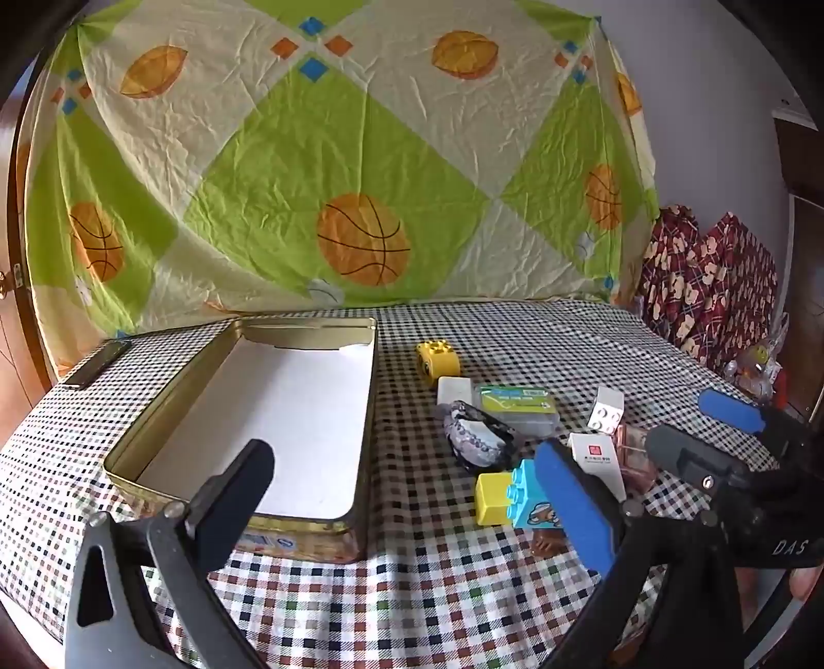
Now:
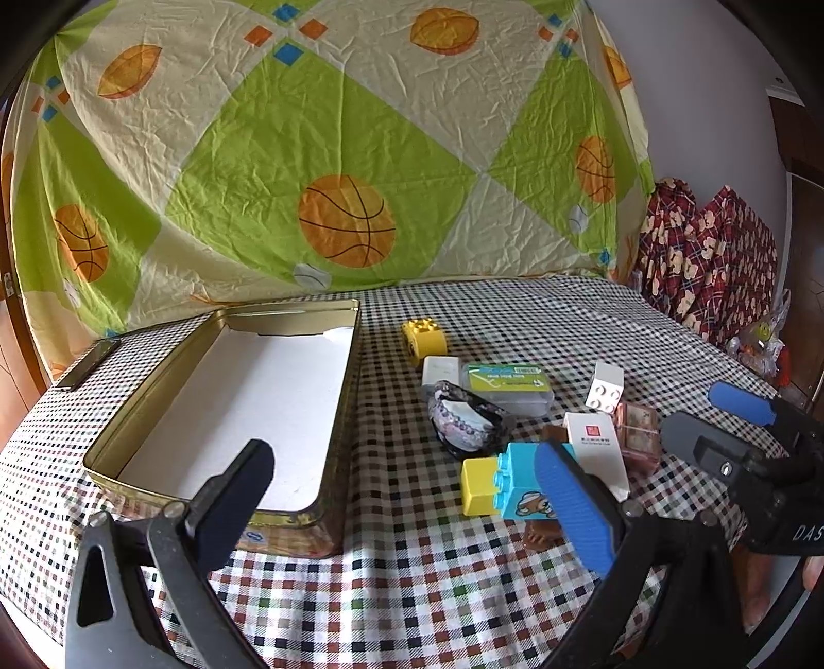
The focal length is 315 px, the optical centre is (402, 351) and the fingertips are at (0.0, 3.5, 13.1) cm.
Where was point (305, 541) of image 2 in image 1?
[334, 547]
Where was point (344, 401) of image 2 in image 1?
[370, 417]
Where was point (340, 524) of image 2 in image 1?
[364, 532]
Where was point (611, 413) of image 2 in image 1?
[611, 434]
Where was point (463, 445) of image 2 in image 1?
[478, 461]
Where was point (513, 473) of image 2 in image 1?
[526, 486]
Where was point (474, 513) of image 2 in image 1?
[487, 523]
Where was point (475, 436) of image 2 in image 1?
[489, 453]
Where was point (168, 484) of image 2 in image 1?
[189, 490]
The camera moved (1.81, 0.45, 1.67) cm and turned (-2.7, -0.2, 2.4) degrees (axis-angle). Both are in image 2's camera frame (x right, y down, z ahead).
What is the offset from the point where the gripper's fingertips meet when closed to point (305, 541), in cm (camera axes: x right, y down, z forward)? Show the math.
In image 1: (334, 547)
Lens distortion: too large to triangulate
Estimated depth ≈ 14.0 cm
Right of the camera ≈ -5.2 cm
Down from the camera ≈ 10.1 cm
From the fingertips = (right, down, depth) − fingertips = (-5.2, 10.1, 14.0) − (0.0, 3.5, 13.1) = (-5.2, 6.6, 0.9) cm
Would the fingertips close on that exact spot? no
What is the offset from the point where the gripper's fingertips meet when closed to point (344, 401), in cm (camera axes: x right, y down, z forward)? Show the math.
In image 1: (370, 417)
Lens distortion: small
Without the rotation = (370, 417) rotated by (2.7, 0.2, -2.4) degrees = (374, 403)
Parallax in x = 374 − 344 = 30 px
Pixels from centre = 374 − 402 = -28 px
Depth = (focal length × move right − pixels from centre × move ahead) / parallax = (315 × 1.81 − (-28) × 1.67) / 30 = (570.15 − (-46.76)) / 30 = 616.91 / 30 = 20.6 cm
Right of the camera = (x − centre x) × depth / focal length = (344 − 402) × 20.6 / 315 = -3.8 cm
Down from the camera = (y − centre y) × depth / focal length = (401 − 351) × 20.6 / 315 = 3.3 cm
From the fingertips = (right, down, depth) − fingertips = (-3.8, 3.3, 20.6) − (0.0, 3.5, 13.1) = (-3.8, -0.2, 7.5) cm
Would the fingertips close on that exact spot? no
